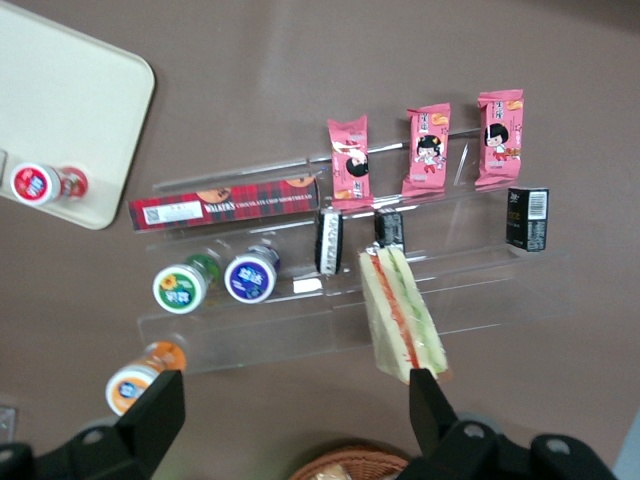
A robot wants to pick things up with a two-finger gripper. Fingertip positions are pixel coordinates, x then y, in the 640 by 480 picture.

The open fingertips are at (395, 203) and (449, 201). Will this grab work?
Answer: No

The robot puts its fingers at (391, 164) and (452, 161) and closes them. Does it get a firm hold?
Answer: Yes

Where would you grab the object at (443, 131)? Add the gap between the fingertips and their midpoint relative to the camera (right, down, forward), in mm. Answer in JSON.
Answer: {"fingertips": [[396, 155], [449, 156]], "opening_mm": 74, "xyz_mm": [137, -118, 537]}

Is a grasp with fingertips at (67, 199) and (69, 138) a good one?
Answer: No

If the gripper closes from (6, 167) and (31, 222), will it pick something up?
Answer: No

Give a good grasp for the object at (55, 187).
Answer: [[44, 157], [51, 211]]

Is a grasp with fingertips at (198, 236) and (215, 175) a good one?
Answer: Yes

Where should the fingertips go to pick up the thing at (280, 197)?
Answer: [[225, 179], [233, 226]]

